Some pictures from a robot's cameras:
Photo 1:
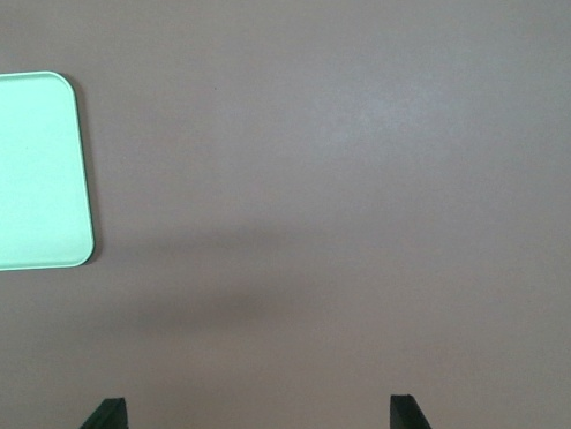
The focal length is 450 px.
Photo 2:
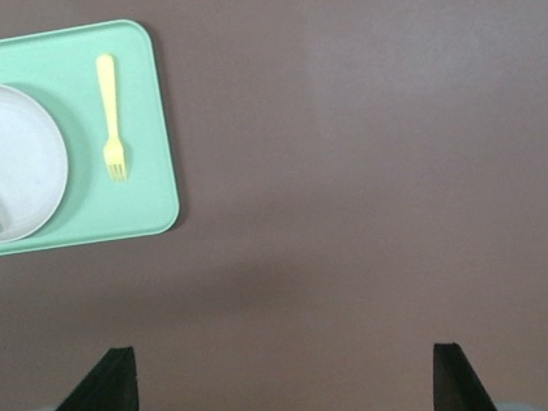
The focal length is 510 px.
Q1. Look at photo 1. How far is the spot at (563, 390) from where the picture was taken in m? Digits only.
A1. 0.624

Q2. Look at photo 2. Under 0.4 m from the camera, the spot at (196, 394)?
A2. no

